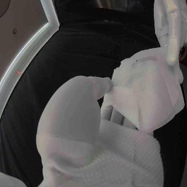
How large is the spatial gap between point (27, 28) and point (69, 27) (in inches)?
28.33

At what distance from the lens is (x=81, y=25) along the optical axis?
3.474 feet

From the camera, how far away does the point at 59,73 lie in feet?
2.487

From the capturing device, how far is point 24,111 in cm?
65.1

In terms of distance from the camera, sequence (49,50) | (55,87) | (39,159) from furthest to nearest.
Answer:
(49,50)
(55,87)
(39,159)

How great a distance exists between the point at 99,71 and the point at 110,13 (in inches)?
31.31

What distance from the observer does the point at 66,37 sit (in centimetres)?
101.5

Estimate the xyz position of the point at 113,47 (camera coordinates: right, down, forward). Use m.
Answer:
(0.219, -0.391, 0.758)

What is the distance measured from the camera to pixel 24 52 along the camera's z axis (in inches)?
32.93

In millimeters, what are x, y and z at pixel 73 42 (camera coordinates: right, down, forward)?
(-280, -555, 930)

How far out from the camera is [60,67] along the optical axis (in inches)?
30.98

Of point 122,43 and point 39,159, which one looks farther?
point 122,43

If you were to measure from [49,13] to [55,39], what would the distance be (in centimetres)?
43.8

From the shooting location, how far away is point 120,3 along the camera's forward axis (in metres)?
0.695

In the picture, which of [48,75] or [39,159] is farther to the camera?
[48,75]

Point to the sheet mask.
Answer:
(148, 91)

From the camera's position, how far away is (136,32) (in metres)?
0.782

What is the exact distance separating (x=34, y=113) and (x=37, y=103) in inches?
3.43
